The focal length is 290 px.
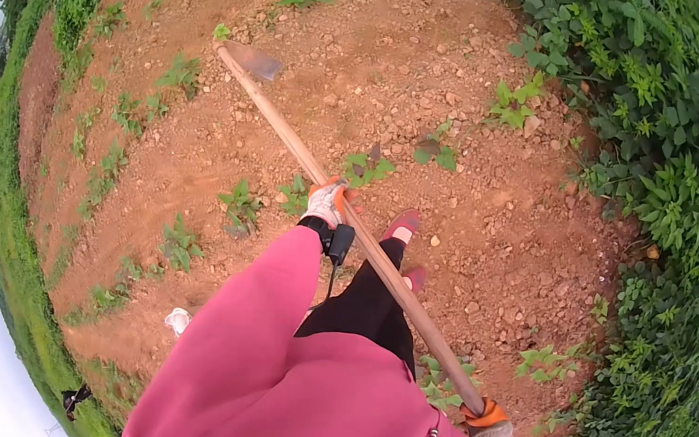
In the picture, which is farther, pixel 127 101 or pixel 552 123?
pixel 127 101

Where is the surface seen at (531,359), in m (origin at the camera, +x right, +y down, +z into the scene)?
(0.745, 0.550, 0.878)

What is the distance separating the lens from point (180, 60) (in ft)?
3.487

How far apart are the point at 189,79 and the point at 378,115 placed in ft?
3.054

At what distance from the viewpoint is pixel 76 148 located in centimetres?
155.2

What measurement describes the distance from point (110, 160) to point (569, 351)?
8.192 feet

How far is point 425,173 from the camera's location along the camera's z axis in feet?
3.229

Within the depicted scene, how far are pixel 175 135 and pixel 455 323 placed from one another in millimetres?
1600

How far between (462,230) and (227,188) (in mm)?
1033

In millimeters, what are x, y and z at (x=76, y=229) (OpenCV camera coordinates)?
(-2364, 70, 1638)

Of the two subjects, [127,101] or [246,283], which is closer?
[246,283]

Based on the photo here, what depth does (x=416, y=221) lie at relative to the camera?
1078 mm

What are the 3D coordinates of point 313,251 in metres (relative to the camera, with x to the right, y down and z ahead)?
(-0.054, 0.049, 0.431)

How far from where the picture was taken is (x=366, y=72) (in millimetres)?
1056

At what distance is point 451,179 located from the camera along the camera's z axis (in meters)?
1.001

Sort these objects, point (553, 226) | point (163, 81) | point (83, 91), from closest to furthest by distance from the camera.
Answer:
point (553, 226)
point (163, 81)
point (83, 91)

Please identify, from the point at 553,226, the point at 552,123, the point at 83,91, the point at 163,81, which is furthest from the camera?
the point at 83,91

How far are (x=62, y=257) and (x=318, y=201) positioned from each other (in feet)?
10.852

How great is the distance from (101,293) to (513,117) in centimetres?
258.0

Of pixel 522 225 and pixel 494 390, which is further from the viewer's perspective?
pixel 494 390

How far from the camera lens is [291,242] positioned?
1.349 ft

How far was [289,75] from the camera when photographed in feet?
3.626

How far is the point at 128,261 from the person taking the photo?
4.549 ft
